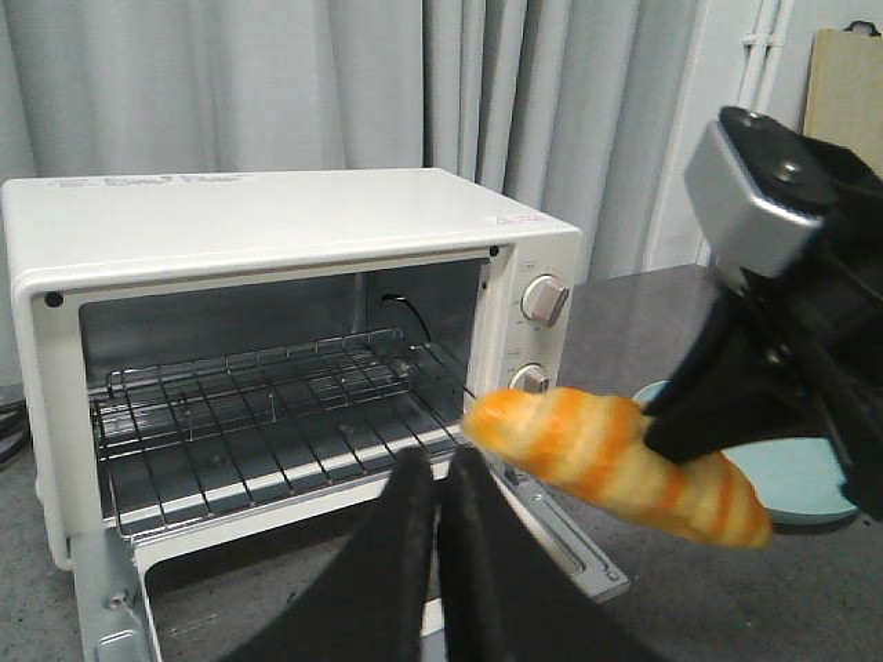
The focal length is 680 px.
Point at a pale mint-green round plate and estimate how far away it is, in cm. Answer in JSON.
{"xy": [795, 475], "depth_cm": 58.2}
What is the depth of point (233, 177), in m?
0.533
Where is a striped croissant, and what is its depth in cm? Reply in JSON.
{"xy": [571, 437], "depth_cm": 30.7}
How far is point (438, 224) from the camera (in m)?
0.464
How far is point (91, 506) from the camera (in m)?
0.388
